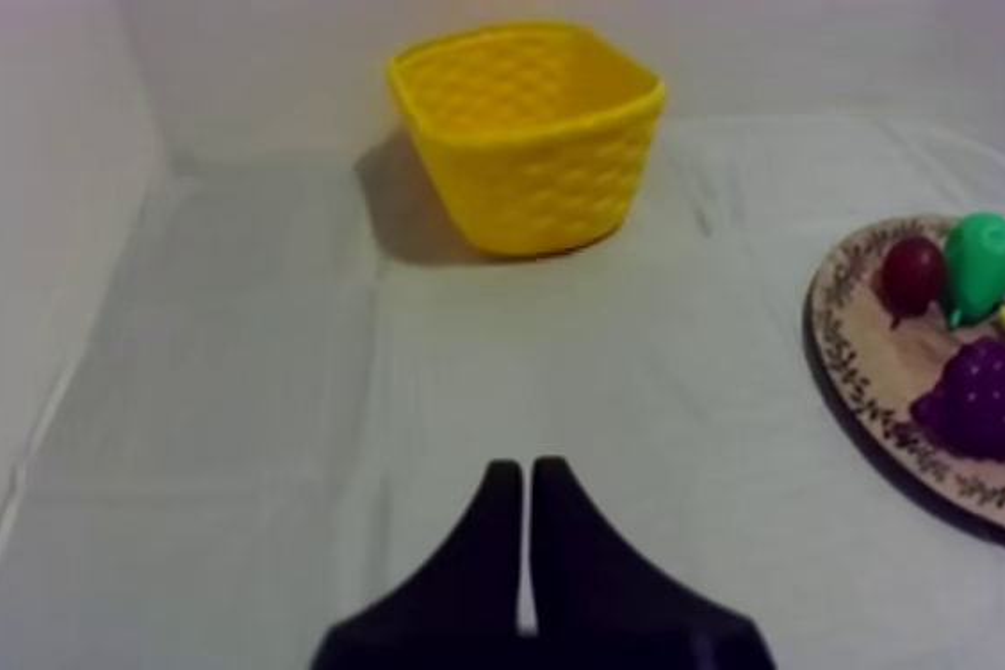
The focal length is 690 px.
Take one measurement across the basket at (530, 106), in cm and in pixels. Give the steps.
True span ≈ 17.7 cm
Edge pixels: (424, 164), (662, 104)
Apparent span = √((662 − 424)² + (164 − 104)²) = 245 px
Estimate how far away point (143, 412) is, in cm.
43.7
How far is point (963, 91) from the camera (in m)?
0.666
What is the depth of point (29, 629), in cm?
31.1
